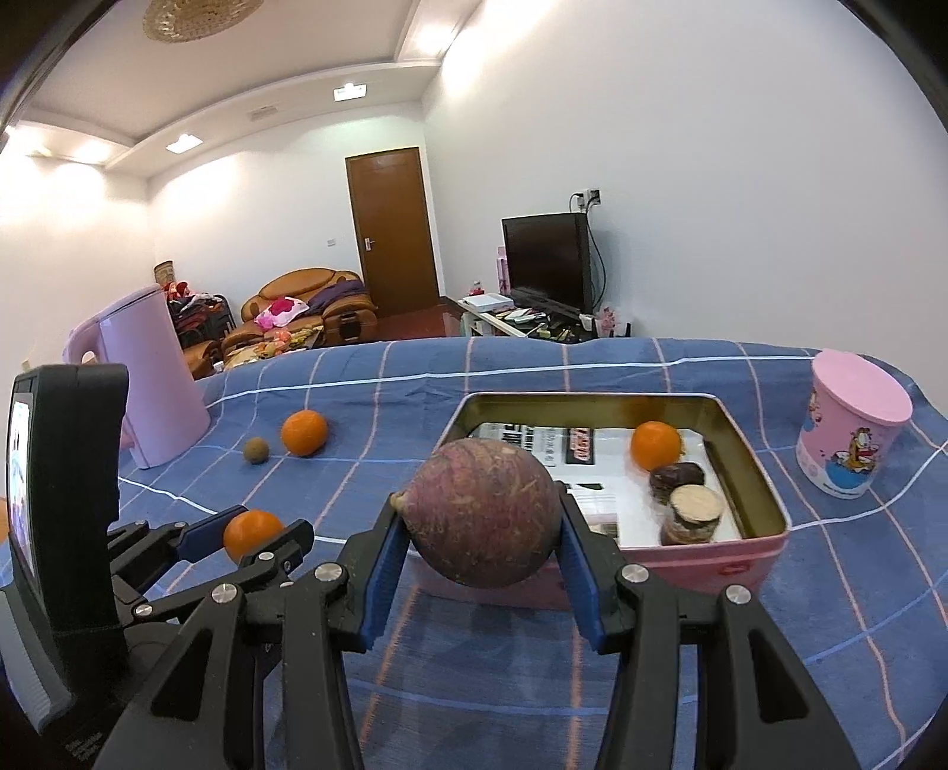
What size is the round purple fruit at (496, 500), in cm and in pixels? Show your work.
True size ≈ 4.3 cm
Opposite edges: (430, 566), (537, 460)
Apparent size = sqrt((537 - 430)^2 + (566 - 460)^2) = 151 px
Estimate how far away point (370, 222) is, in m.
3.772
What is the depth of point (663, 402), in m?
0.254
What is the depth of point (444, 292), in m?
4.396
